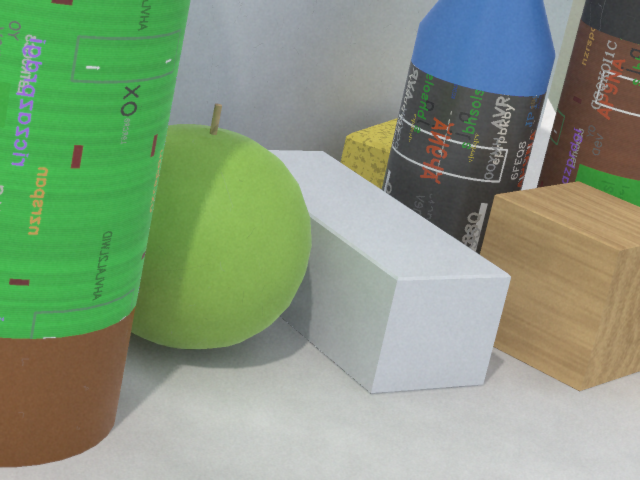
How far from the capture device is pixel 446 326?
55.7 centimetres

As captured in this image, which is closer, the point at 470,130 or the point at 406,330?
the point at 406,330

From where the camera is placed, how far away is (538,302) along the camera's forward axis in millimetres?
599

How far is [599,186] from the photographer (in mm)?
647

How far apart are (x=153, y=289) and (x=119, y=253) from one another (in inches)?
2.66

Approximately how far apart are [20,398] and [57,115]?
0.270 ft

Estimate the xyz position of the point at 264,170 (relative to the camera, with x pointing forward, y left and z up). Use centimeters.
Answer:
(53.3, 1.8, 2.3)

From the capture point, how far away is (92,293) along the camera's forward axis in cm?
44.9

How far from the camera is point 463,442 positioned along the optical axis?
1.743 ft

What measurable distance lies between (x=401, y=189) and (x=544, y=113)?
370 mm

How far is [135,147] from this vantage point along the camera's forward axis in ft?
1.448

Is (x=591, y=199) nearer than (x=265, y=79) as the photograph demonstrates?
Yes

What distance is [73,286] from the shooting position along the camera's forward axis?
0.443 m

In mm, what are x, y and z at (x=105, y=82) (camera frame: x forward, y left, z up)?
(424, 56, 41)

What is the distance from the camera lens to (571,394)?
588mm

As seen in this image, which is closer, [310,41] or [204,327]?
[204,327]

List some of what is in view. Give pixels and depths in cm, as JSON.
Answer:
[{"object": "cube", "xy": [568, 281], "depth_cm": 58.9}]

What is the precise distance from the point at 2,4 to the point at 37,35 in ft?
0.038
